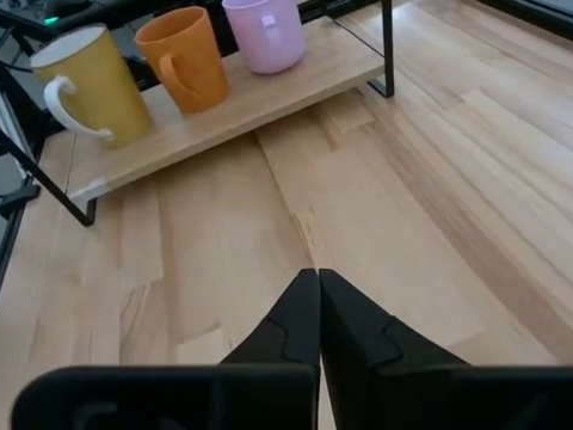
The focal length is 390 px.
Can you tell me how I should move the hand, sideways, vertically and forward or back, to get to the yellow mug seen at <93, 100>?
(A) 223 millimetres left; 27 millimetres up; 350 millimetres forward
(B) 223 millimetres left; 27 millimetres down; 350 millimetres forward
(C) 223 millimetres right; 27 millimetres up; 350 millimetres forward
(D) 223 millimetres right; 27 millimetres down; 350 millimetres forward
A
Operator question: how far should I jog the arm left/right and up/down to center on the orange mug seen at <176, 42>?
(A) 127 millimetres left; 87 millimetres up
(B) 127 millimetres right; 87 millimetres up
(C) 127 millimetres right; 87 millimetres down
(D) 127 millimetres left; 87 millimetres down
A
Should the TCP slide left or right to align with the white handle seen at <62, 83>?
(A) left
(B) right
A
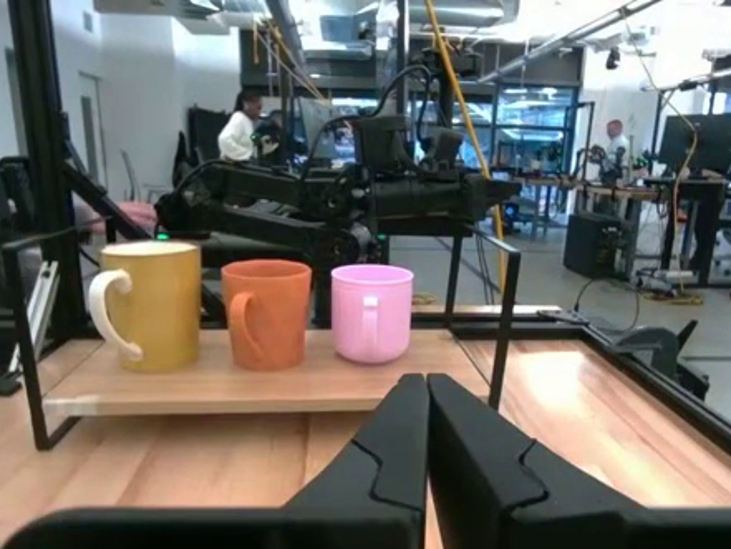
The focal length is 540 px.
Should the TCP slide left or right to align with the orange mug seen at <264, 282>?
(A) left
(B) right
A
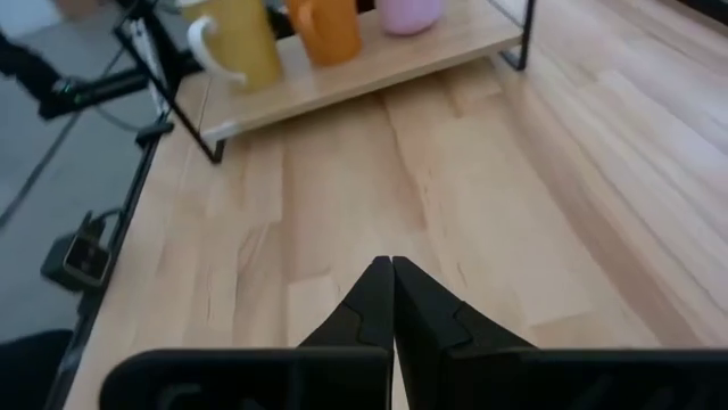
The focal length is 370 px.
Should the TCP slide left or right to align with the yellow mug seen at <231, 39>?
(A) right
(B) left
B
